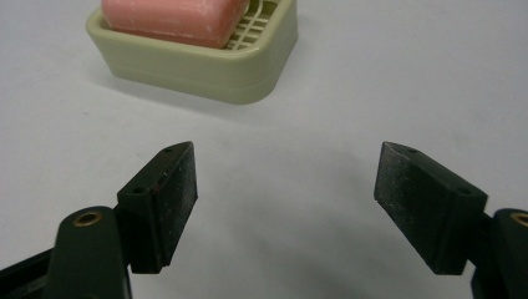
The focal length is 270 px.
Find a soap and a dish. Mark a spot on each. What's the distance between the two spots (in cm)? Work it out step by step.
Soap: at (169, 19), depth ~ 15.0 cm
Dish: at (201, 64), depth ~ 14.7 cm
Gap in the image plane ~ 3.2 cm
Depth gap = 15.0 - 14.7 = 0.3 cm
Straight-line distance = sqrt(gap in the image plane**2 + depth gap**2) = sqrt(3.2**2 + 0.3**2) = 3.2 cm
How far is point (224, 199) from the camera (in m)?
0.133
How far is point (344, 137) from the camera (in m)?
0.146
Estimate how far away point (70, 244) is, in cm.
5.5
